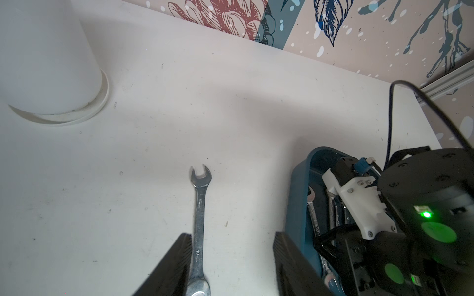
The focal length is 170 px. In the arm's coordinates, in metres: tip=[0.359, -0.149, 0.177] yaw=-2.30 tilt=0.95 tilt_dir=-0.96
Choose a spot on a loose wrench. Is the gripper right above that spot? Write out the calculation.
Loose wrench: pixel (199, 212)
Spot straight below the gripper: (200, 234)
Error right in the image ≈ -0.003 m
Error up in the image ≈ 0.026 m
Image right, in the arm's axes = (cos(yaw), sin(yaw)) = (cos(-2.30), sin(-2.30)) = (-0.666, -0.746)
Image up, in the arm's axes = (-sin(yaw), cos(yaw)) = (0.746, -0.666)
Move = error right · image right + error up · image up = -0.003 · (-0.666, -0.746) + 0.026 · (0.746, -0.666) = (0.021, -0.015) m
Target = tip + move = (0.359, -0.149) + (0.021, -0.015) = (0.380, -0.164) m
Length of the move = √(0.021² + (-0.015)²) = 0.026 m
Lined up (within 0.02 m)? 0.026 ≥ 0.02, so no
